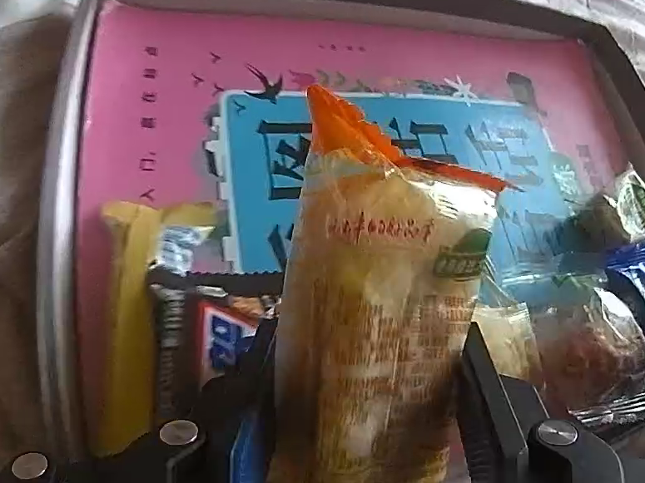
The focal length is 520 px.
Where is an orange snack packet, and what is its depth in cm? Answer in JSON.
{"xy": [377, 366], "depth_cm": 8.9}
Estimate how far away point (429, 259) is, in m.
0.09
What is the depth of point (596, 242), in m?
0.23
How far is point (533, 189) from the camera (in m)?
0.24
